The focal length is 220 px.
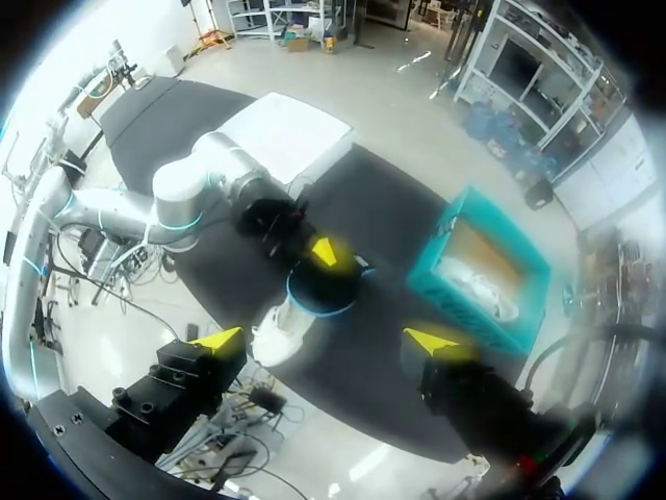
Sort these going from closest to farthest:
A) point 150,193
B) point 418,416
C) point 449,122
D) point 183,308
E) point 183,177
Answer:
1. point 183,177
2. point 418,416
3. point 150,193
4. point 183,308
5. point 449,122

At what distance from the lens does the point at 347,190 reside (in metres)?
0.629

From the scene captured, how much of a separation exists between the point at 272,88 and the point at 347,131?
2177mm

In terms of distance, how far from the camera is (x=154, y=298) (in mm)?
1289

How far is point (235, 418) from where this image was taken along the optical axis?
3.077 ft

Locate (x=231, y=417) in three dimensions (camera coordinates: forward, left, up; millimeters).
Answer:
(959, 569, -988)

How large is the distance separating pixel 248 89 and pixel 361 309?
9.047 feet

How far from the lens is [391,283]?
0.556 meters

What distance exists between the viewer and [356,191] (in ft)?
2.061

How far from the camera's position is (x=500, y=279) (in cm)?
54.2

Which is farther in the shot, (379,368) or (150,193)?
(150,193)

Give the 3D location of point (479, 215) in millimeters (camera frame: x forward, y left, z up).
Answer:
(526, -450, 111)

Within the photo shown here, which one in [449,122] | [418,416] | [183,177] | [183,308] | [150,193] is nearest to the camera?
[183,177]

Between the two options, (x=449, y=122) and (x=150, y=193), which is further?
(x=449, y=122)

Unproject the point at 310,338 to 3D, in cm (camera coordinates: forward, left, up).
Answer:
(52.3, 3.9, -21.3)

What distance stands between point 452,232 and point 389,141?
1.425 m

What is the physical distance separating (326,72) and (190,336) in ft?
9.912

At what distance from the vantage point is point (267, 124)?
593 millimetres

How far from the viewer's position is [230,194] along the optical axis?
1.122ft

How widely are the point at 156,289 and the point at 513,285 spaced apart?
82.34 inches

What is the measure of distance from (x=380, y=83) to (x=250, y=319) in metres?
2.671

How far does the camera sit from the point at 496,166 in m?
1.607

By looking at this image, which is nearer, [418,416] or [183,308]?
[418,416]
